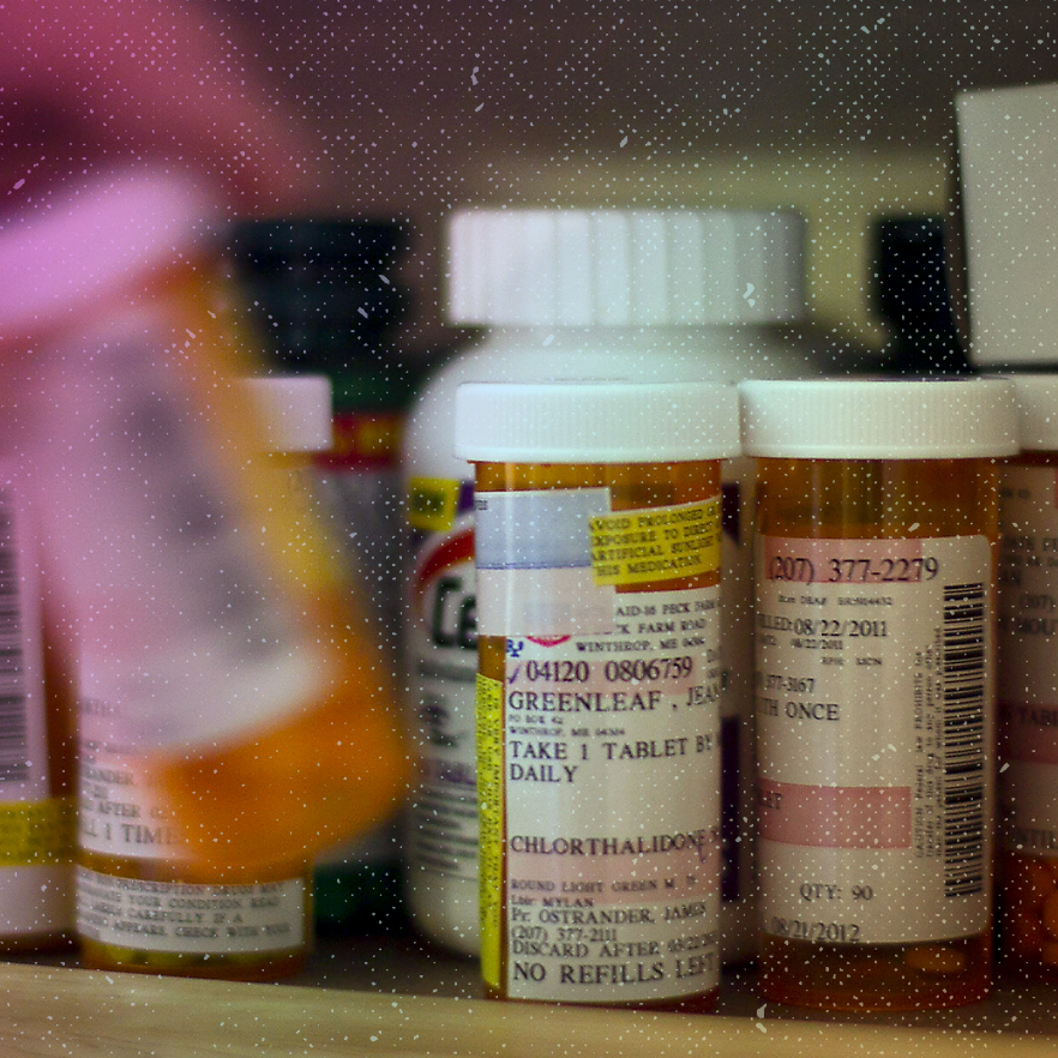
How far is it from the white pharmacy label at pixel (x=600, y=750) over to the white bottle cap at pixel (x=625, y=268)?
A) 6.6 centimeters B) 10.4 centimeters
A) 6.6 centimeters

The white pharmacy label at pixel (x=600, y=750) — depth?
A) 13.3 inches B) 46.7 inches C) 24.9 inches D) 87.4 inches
A) 13.3 inches

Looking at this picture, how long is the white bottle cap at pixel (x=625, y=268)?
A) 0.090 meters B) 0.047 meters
B) 0.047 meters

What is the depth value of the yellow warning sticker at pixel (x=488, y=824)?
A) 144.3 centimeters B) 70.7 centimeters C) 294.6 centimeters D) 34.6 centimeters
D) 34.6 centimeters

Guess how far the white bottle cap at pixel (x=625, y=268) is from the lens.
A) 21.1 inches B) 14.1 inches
B) 14.1 inches

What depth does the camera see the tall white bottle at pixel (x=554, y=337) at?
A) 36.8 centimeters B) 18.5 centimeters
A) 36.8 centimeters

